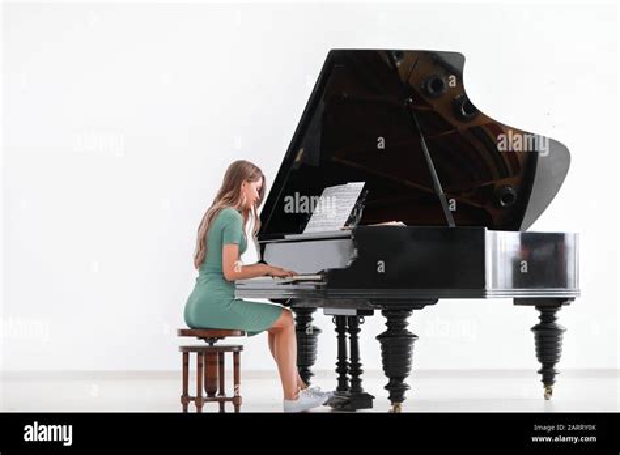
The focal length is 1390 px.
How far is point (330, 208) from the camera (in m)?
6.512
